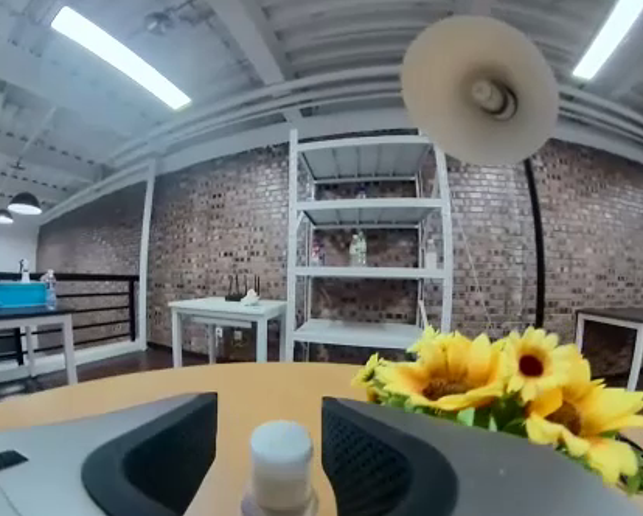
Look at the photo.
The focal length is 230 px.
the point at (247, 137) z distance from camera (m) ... 2.47
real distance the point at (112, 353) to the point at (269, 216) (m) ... 2.49
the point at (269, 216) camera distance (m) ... 2.34
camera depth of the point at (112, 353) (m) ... 1.95
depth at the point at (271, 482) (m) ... 0.07
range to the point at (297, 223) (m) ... 1.56
